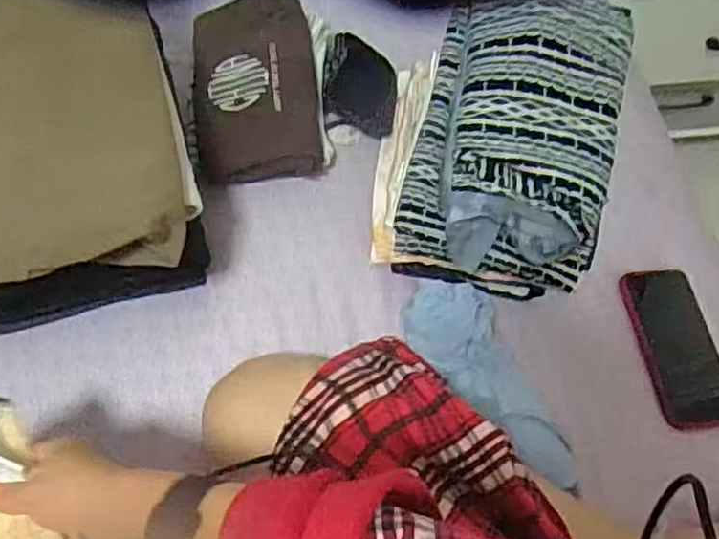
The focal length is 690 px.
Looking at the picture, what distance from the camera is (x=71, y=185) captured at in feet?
1.72

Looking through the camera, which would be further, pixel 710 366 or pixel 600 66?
pixel 710 366

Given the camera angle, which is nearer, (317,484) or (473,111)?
(317,484)

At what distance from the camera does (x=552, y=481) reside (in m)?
0.61

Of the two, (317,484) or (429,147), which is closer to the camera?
(317,484)

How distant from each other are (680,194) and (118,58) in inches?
24.23

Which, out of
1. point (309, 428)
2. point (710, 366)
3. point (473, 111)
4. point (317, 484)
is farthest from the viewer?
point (710, 366)

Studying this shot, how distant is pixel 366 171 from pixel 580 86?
240 millimetres

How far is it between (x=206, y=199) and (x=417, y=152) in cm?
22.7

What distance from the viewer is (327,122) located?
77.0 cm

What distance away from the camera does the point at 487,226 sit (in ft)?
2.07

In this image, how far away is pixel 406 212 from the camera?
0.65 metres

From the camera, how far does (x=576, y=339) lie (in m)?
0.71

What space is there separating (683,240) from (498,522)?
0.42m

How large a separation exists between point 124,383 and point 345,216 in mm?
282

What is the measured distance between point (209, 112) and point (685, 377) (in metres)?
0.56

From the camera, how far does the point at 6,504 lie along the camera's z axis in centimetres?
45.3

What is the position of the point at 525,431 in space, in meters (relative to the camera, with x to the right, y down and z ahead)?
(0.147, 0.144, 0.623)

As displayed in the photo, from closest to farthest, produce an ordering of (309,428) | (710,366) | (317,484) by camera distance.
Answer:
(317,484), (309,428), (710,366)

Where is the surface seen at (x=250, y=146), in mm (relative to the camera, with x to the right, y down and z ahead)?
(-116, -131, 725)

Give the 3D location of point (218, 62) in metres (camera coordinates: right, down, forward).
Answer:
(-0.157, -0.230, 0.754)

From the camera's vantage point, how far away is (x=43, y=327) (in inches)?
25.85

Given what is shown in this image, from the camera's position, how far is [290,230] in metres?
0.72
